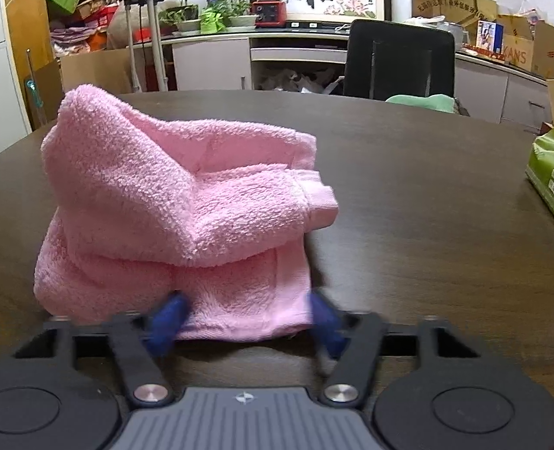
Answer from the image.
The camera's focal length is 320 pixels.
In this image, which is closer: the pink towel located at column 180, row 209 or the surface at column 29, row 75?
the pink towel located at column 180, row 209

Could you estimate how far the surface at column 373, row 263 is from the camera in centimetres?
20 cm

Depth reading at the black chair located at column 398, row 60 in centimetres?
108 cm

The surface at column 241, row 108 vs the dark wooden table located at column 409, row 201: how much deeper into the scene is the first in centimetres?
20 cm

